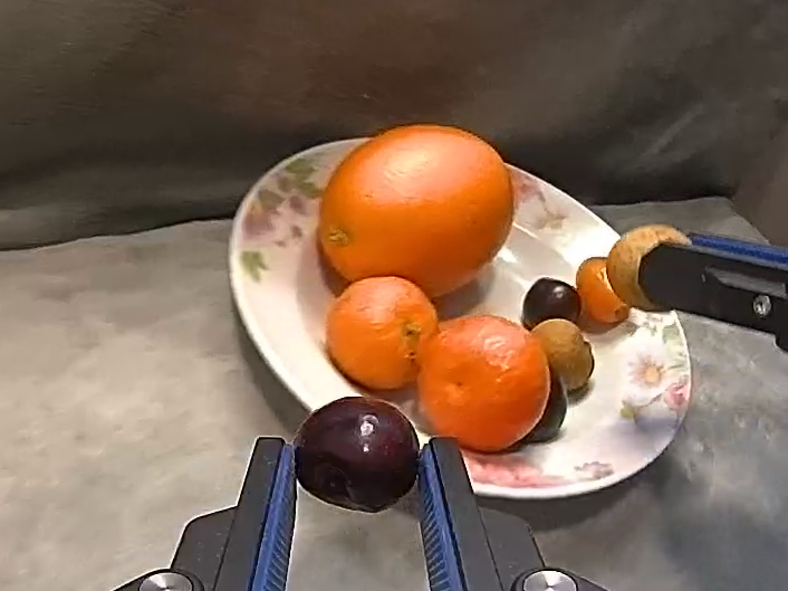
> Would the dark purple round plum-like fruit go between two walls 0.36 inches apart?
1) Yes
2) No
2
